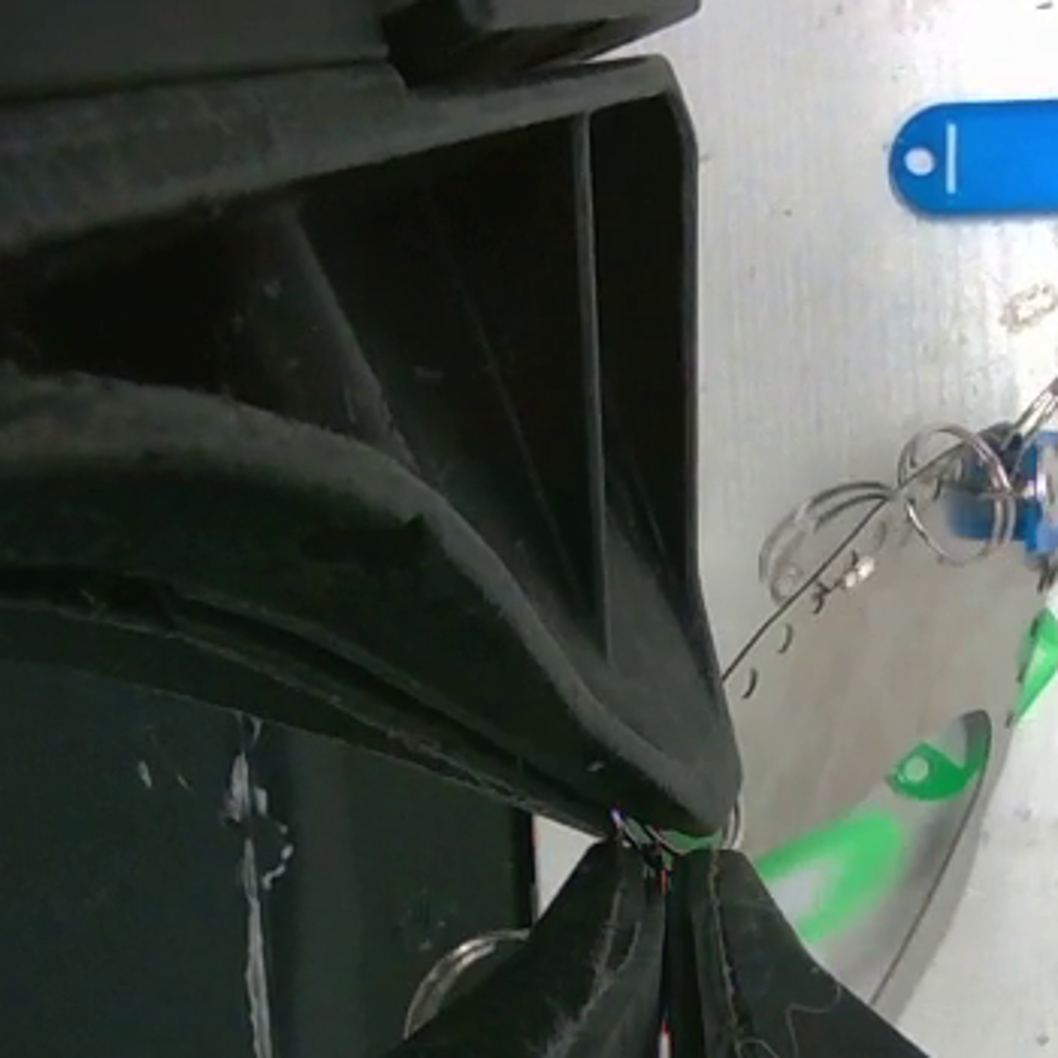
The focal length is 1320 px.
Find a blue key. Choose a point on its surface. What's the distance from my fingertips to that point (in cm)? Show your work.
Where the fingertips would meet: at (662, 863), depth ≈ 14.9 cm
Blue key: at (996, 158), depth ≈ 25.9 cm
Ahead = object depth − fingertip depth = 25.9 − 14.9 = 11.0 cm
Right of the fingertips ≈ 6.4 cm
Down from the fingertips ≈ -12.6 cm
Distance = √(ahead² + right² + down²) = √(11.0² + 6.4² + (-12.6)²) = 17.9 cm
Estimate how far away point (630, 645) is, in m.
0.129
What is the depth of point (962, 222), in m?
0.266
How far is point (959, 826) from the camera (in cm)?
28.5
